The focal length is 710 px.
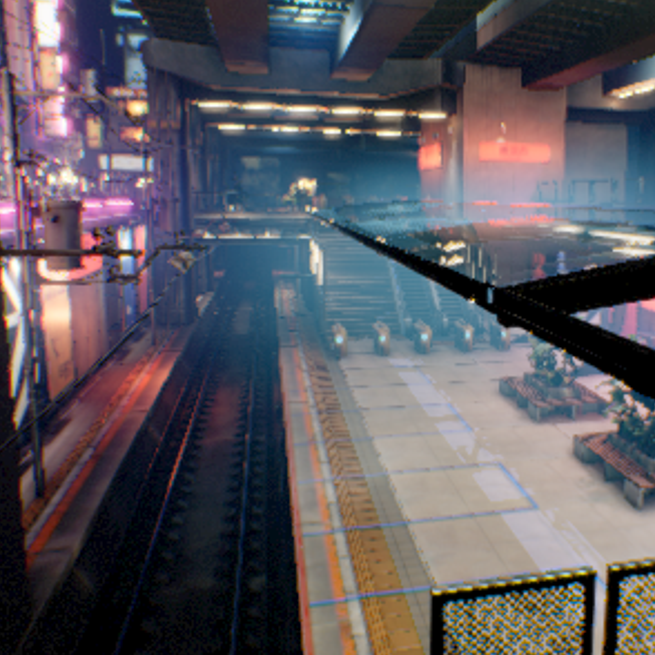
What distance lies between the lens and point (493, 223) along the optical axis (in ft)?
42.8

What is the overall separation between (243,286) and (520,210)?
51.6m

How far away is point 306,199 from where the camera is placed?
1811 inches

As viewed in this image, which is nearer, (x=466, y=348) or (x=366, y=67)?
(x=466, y=348)

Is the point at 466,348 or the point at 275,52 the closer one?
the point at 466,348

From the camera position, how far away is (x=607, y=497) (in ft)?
55.6

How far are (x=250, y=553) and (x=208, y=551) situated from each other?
1.07 metres

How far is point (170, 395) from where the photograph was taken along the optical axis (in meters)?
30.9

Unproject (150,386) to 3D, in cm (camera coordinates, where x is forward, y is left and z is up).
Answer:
(2974, 646, -225)

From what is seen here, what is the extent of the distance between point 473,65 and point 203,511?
31.0 metres

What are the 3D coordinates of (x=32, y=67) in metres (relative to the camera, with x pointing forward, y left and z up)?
(61.69, 22.20, 20.46)

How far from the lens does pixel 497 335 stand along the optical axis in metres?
34.4

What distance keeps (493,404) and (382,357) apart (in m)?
8.86

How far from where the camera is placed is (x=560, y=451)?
2032 centimetres

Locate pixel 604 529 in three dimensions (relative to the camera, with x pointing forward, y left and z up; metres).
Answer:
(15.37, -6.34, -4.60)

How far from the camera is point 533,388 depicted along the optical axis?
978 inches

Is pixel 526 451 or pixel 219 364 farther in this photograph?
pixel 219 364

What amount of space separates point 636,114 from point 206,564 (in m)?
39.4

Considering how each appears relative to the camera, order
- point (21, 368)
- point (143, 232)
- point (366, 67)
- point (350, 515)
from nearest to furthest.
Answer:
point (350, 515) < point (21, 368) < point (366, 67) < point (143, 232)

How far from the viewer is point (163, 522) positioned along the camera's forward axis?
788 inches

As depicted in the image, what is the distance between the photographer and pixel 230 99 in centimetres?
4182

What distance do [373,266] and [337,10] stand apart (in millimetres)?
15708

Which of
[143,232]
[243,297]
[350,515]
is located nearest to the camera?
[350,515]
